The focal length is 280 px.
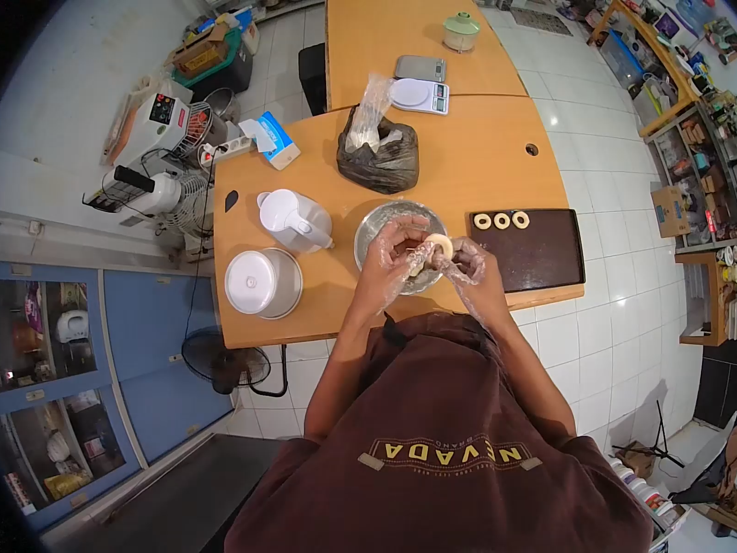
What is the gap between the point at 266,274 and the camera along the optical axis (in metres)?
0.698

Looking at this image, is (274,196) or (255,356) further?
(255,356)

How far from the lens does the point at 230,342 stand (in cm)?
85.9

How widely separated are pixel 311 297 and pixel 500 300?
579 mm

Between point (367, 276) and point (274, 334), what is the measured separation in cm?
56.7

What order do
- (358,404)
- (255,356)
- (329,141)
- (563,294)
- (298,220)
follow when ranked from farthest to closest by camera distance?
(255,356) > (329,141) > (563,294) > (298,220) > (358,404)

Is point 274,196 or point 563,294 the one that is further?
point 563,294

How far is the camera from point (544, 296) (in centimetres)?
72.5

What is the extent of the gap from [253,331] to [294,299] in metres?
0.188

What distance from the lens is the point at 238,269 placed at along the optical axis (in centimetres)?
71.1

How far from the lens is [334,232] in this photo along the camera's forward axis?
83.2 cm

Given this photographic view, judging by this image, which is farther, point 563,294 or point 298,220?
point 563,294

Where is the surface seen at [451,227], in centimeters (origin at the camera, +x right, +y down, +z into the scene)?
(23.3, -13.9, 77.2)

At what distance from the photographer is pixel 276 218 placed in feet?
2.039

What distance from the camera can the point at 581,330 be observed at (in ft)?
4.322

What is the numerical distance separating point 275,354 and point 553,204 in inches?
60.35

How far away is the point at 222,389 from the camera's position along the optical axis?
1177 millimetres

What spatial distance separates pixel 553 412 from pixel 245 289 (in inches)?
29.06

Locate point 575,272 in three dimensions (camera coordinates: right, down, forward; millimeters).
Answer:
(633, -18, 703)

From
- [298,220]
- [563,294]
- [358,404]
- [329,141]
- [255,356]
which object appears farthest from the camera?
[255,356]

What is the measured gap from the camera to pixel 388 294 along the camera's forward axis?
359 mm

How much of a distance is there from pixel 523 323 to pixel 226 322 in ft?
4.654

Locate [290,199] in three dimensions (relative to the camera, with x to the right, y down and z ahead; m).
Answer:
(-0.181, -0.177, 0.621)
